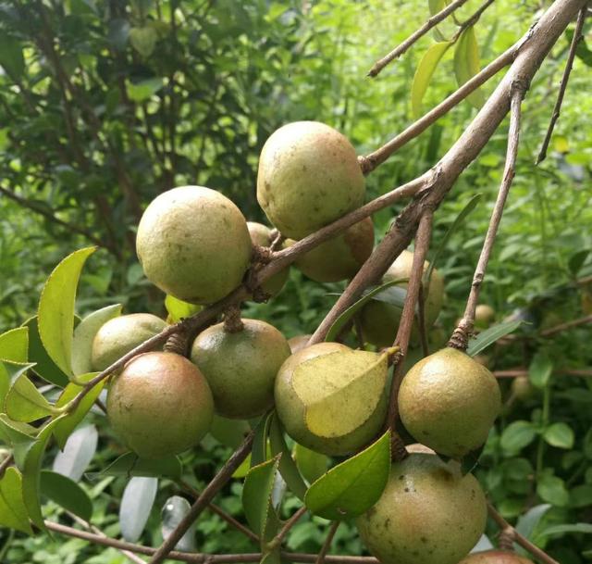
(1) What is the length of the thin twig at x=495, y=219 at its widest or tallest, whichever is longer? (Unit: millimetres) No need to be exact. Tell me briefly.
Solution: The physical length of the thin twig at x=495, y=219 comes to roughly 87 millimetres.
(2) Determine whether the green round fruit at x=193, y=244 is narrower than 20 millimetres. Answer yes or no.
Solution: No.
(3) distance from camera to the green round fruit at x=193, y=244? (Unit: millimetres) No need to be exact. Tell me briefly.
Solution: Looking through the camera, the green round fruit at x=193, y=244 is about 325 millimetres away.
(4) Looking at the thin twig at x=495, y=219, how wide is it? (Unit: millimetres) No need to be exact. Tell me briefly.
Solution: The span of the thin twig at x=495, y=219 from edge to edge is 3 millimetres.
